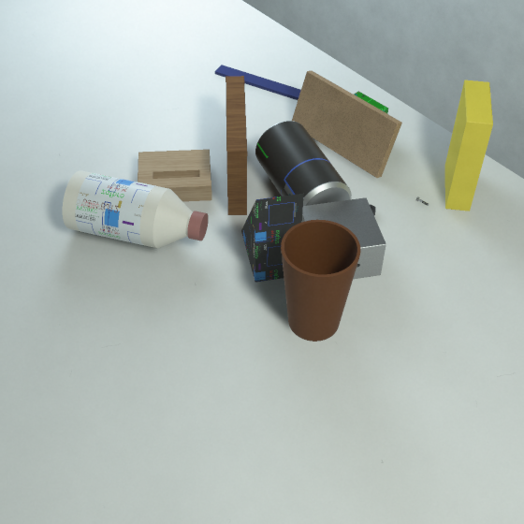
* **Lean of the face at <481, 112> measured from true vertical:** 90°
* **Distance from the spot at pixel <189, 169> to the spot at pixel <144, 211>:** 12 centimetres
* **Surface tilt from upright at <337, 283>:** 6°
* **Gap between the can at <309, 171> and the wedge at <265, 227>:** 1 centimetre
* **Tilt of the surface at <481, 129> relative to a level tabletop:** 90°
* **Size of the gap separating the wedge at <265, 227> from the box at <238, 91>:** 2 centimetres
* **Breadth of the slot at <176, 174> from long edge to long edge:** 1 centimetre
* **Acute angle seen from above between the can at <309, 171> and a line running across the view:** 67°
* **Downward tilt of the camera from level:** 47°
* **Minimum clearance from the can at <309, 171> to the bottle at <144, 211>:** 9 centimetres
